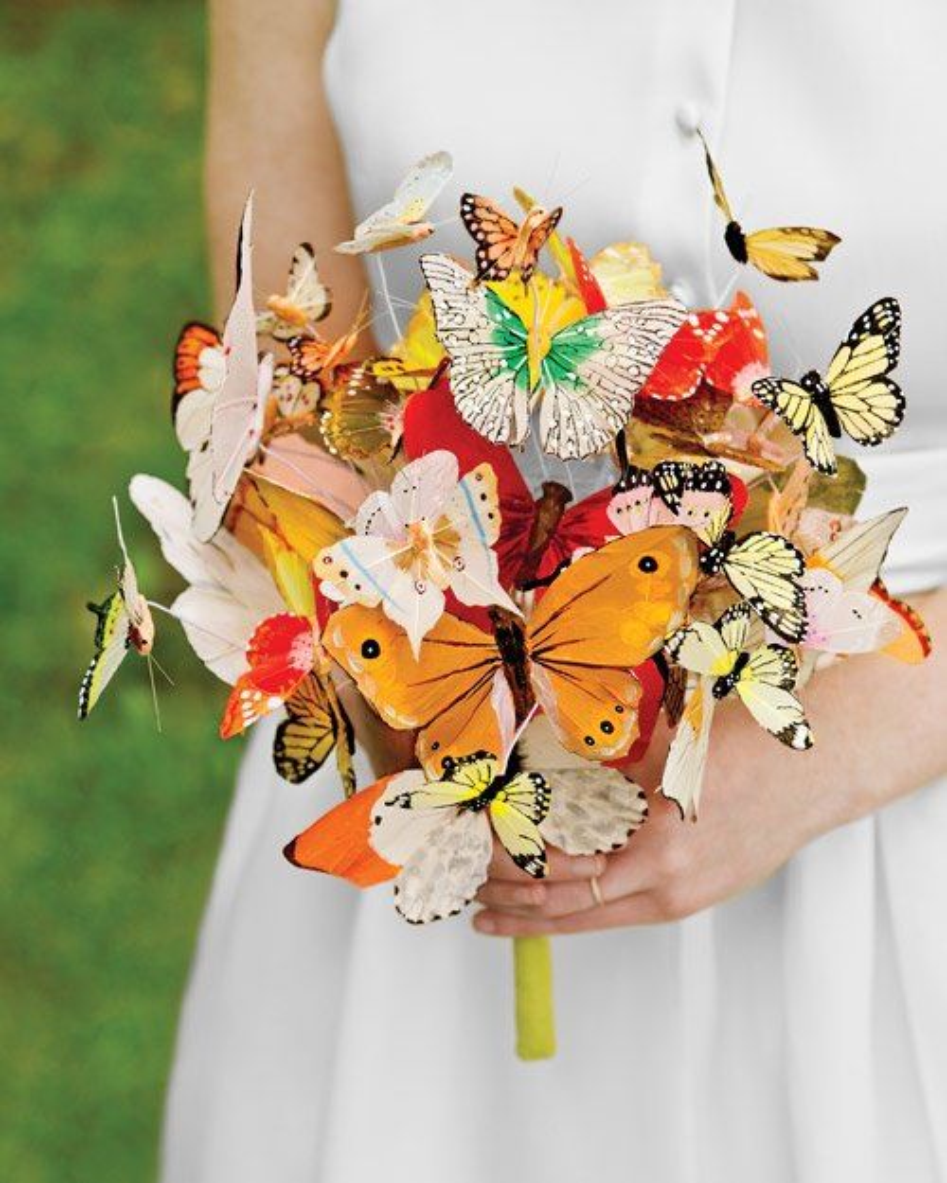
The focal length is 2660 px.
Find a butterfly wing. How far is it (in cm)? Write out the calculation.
Location: (607, 635)
Edge pixels: (561, 742), (656, 527)
Apparent size = √((656 - 561)² + (742 - 527)²) = 235 px
Real size ≈ 10.3 cm
Depth = focal length · real size / apparent size = 2660 · 10.3 / 235 = 116.6 cm
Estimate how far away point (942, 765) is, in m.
1.46
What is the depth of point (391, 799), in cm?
119.5
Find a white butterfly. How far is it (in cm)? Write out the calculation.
Location: (233, 404)
Edge pixels: (207, 540), (252, 199)
Apparent size = √((252 - 207)² + (540 - 199)²) = 344 px
Real size ≈ 15.5 cm
Depth = focal length · real size / apparent size = 2660 · 15.5 / 344 = 119.9 cm
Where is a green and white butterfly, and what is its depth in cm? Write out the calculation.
Location: (552, 379)
Edge pixels: (440, 339), (643, 385)
Apparent size = √((643 - 440)² + (385 - 339)²) = 208 px
Real size ≈ 8.8 cm
Depth = focal length · real size / apparent size = 2660 · 8.8 / 208 = 112.5 cm
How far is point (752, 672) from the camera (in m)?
1.15
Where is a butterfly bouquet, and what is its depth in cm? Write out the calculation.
Location: (504, 540)
Edge pixels: (88, 684), (898, 419)
Apparent size = √((898 - 88)² + (684 - 419)²) = 852 px
Real size ≈ 38.2 cm
Depth = focal length · real size / apparent size = 2660 · 38.2 / 852 = 119.3 cm
